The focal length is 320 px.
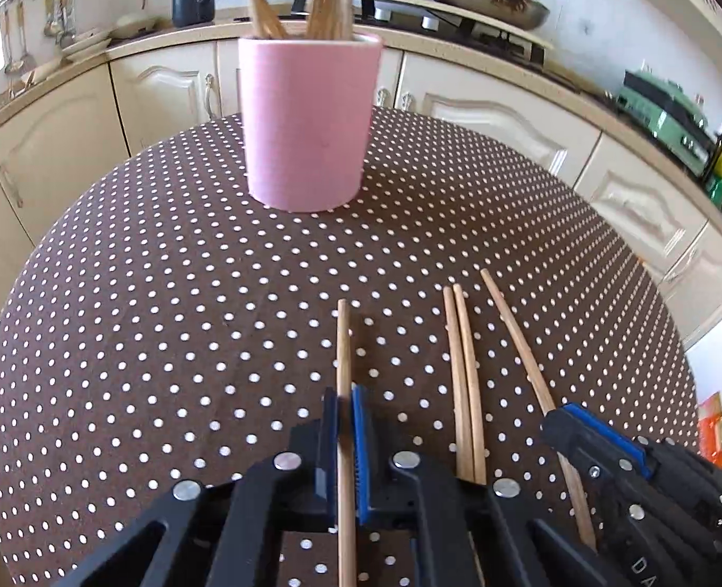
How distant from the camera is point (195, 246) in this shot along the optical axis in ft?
0.547

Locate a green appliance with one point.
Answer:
[664,110]

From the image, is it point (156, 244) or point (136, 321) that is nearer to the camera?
point (136, 321)

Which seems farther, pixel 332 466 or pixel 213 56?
pixel 213 56

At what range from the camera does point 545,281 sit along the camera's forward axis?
0.192 m

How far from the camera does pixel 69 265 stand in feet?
0.477

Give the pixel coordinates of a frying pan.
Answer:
[485,7]

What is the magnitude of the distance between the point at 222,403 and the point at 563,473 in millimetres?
159

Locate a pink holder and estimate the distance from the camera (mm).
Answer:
[309,121], 137 mm

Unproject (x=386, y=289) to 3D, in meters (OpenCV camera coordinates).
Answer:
(0.013, -0.002, 0.166)

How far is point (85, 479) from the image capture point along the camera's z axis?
8.1cm

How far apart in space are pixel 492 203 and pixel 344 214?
12.3cm

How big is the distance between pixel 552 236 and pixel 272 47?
23.4cm

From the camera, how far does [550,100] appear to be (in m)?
0.414

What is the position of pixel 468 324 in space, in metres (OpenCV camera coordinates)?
(0.054, 0.015, 0.156)

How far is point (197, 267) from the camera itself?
15.8cm

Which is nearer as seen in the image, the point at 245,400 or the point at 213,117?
the point at 245,400

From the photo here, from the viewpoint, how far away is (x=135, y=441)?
0.322 feet

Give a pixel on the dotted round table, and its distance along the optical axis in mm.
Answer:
[153,305], 139 mm

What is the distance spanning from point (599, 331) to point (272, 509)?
0.215 metres

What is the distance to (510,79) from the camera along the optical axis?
16.29 inches
